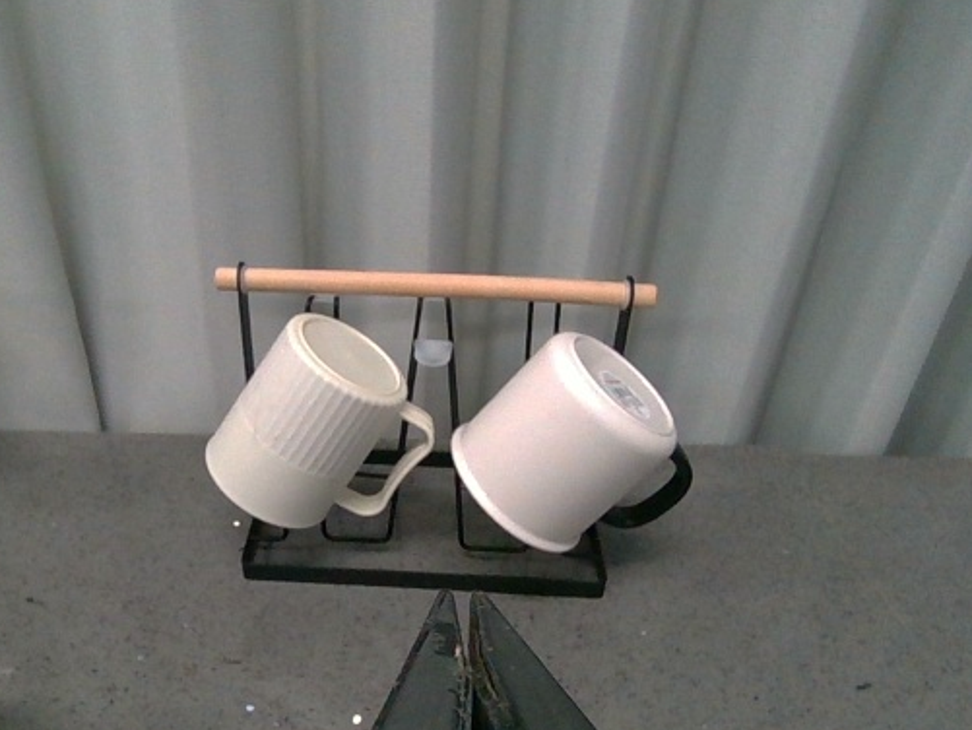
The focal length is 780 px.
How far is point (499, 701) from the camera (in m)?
0.077
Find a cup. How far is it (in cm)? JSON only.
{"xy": [324, 395], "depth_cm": 39.0}
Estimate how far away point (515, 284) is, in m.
0.441
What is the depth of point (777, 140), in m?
0.499
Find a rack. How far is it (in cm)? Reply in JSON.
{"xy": [350, 550], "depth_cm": 50.6}
